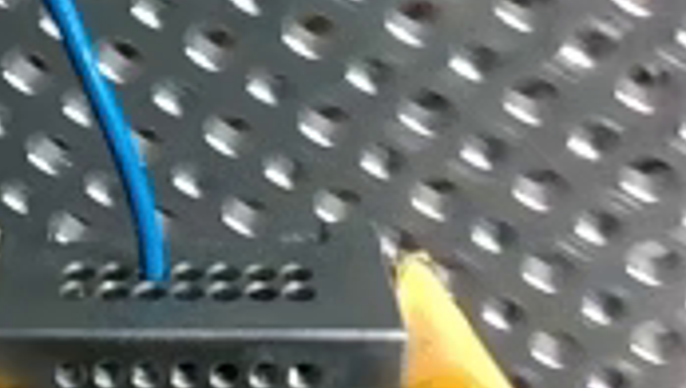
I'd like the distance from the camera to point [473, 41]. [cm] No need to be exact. Approximately 23 cm.
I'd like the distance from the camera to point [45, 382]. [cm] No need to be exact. Approximately 11 cm.
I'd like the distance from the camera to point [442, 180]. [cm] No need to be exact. Approximately 25 cm.
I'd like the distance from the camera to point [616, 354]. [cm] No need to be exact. Approximately 27 cm.
